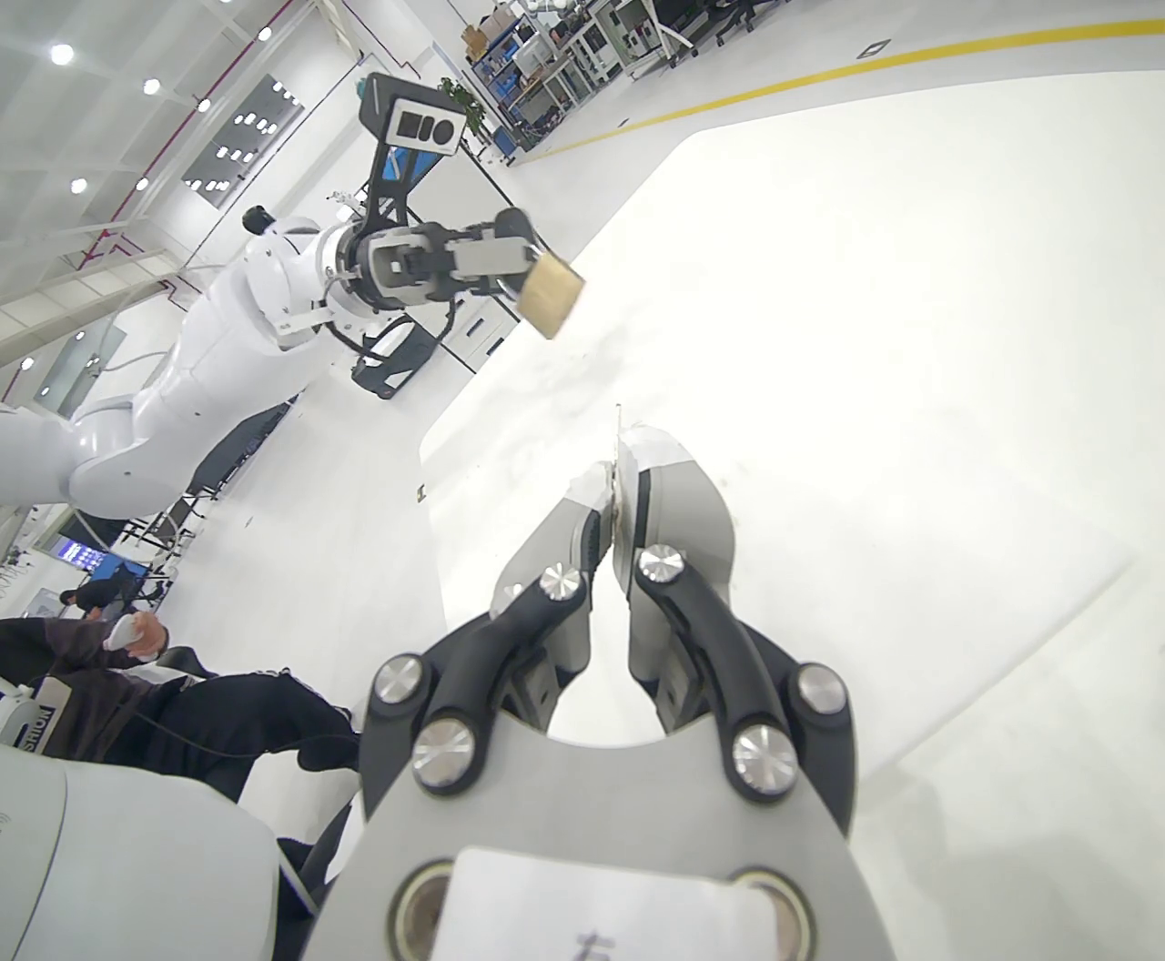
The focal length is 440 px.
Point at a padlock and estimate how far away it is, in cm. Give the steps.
Pixel: (548, 294)
Edge pixels: (530, 323), (568, 264)
Size in pixels = √((568 - 530)² + (323 - 264)²) = 70 px
Physical size ≈ 4.5 cm
Distance from the camera = focal length × physical size / size in pixels = 440 × 4.5 / 70 = 28.3 cm
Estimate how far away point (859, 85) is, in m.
1.836
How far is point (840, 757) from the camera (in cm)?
6.1
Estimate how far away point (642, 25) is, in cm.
441.1
